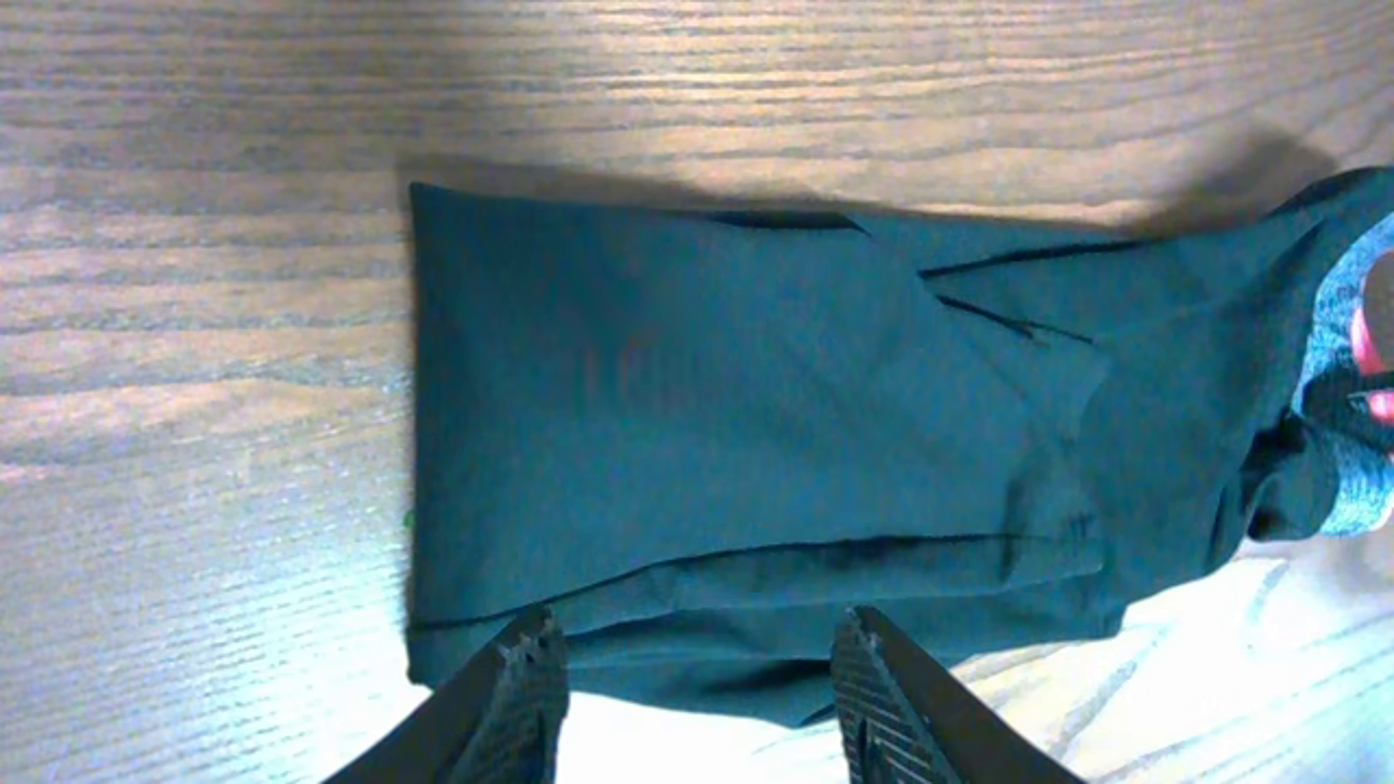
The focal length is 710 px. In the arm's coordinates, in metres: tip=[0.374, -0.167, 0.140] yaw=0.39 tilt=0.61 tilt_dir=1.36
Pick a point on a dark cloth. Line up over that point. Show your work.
Dark cloth: at (780, 417)
Going straight down, the gripper lands at: (536, 512)
Gap right in the picture ≈ 0.086 m
Gap up in the picture ≈ 0.032 m
Picture right, in the arm's axes = (cos(yaw), sin(yaw)) = (cos(0.39), sin(0.39)) = (0.925, 0.380)
Picture up, in the arm's axes = (-sin(yaw), cos(yaw)) = (-0.380, 0.925)
Move = gap right · picture right + gap up · picture up = 0.086 · (0.925, 0.380) + 0.032 · (-0.380, 0.925) = (0.067, 0.062) m
Goal = tip + move = (0.374, -0.167) + (0.067, 0.062) = (0.441, -0.105) m
Distance to move = √(0.067² + 0.062²) = 0.091 m
Lined up already (within 0.02 m)? 0.091 ≥ 0.02, so no
